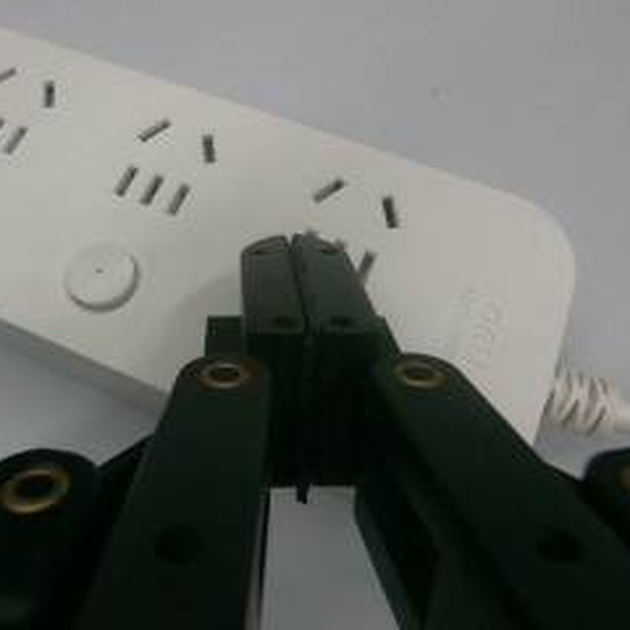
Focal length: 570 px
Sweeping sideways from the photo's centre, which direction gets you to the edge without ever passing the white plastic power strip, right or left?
Right.

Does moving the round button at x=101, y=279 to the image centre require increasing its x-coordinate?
Yes.

